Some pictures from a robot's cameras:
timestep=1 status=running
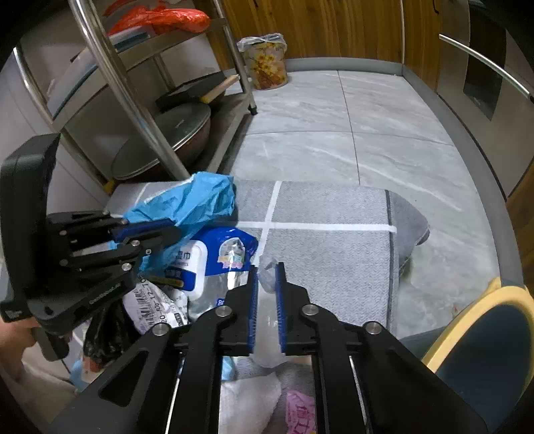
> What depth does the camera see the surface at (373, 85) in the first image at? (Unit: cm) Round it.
82 cm.
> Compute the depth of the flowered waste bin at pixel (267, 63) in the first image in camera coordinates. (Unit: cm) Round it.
82 cm.
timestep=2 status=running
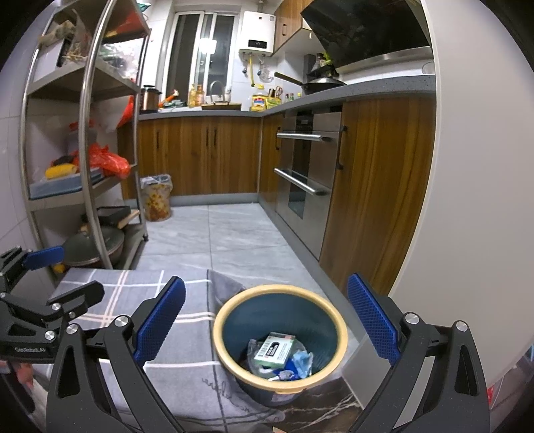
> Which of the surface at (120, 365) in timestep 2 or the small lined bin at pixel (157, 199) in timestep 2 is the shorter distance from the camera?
The surface at (120, 365) in timestep 2.
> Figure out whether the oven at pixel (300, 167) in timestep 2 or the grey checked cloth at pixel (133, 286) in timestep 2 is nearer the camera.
The grey checked cloth.
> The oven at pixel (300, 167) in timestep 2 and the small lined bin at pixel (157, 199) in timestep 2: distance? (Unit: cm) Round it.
98 cm.
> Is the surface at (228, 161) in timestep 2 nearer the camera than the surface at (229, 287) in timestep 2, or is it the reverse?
The surface at (229, 287) in timestep 2.
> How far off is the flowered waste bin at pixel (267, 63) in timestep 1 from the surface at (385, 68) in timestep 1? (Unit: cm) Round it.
75 cm.
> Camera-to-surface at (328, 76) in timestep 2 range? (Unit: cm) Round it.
138 cm.
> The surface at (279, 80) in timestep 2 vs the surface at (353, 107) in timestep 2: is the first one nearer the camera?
No.
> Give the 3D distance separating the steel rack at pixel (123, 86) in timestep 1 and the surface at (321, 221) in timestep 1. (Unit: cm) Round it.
36 cm.
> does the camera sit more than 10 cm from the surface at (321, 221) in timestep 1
Yes.
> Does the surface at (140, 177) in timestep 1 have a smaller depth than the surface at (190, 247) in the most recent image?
Yes.
